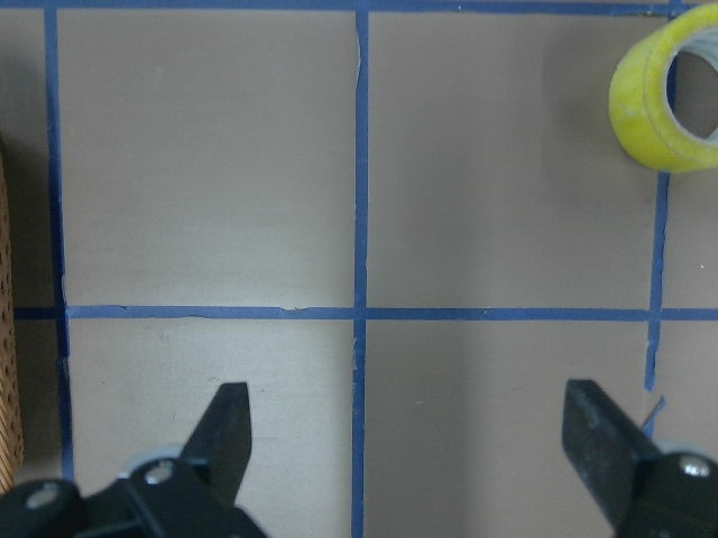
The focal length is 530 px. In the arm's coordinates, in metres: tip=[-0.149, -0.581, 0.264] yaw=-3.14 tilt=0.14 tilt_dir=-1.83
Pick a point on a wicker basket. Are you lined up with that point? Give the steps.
Wicker basket: at (11, 432)
Spot straight below the gripper: (378, 291)
Error right in the image: about -0.274 m
Error up in the image: about -0.098 m
Image right, in the arm's axes = (cos(yaw), sin(yaw)) = (cos(-3.14), sin(-3.14)) = (-1.000, -0.002)
Image up, in the arm's axes = (-sin(yaw), cos(yaw)) = (0.002, -1.000)
Move = error right * image right + error up * image up = -0.274 * (-1.000, -0.002) + (-0.098) * (0.002, -1.000) = (0.274, 0.099) m
New position = tip + move = (-0.149, -0.581) + (0.274, 0.099) = (0.125, -0.482) m
Distance to move = sqrt(0.274^2 + 0.099^2) = 0.291 m
Lined up (within 0.02 m)? 0.291 >= 0.02, so no
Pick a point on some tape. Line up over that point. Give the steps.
Tape: at (649, 131)
Spot straight below the gripper: (378, 291)
Error right in the image: about 0.190 m
Error up in the image: about 0.117 m
Image right, in the arm's axes = (cos(yaw), sin(yaw)) = (cos(-3.14), sin(-3.14)) = (-1.000, -0.002)
Image up, in the arm's axes = (-sin(yaw), cos(yaw)) = (0.002, -1.000)
Move = error right * image right + error up * image up = 0.190 * (-1.000, -0.002) + 0.117 * (0.002, -1.000) = (-0.190, -0.117) m
New position = tip + move = (-0.149, -0.581) + (-0.190, -0.117) = (-0.339, -0.698) m
Distance to move = sqrt((-0.190)^2 + (-0.117)^2) = 0.223 m
Lined up before the move (within 0.02 m)? 0.223 >= 0.02, so no
